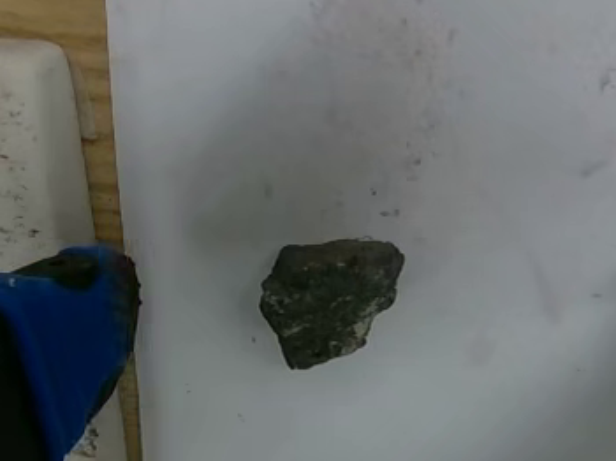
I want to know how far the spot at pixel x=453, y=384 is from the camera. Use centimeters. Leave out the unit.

13

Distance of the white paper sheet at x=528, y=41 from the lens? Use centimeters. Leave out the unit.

11

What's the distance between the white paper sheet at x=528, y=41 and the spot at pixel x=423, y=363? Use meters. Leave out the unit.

0.06

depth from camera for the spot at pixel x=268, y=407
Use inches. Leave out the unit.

5

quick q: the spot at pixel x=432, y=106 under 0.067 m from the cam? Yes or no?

no

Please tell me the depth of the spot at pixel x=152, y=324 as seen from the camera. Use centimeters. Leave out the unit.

13

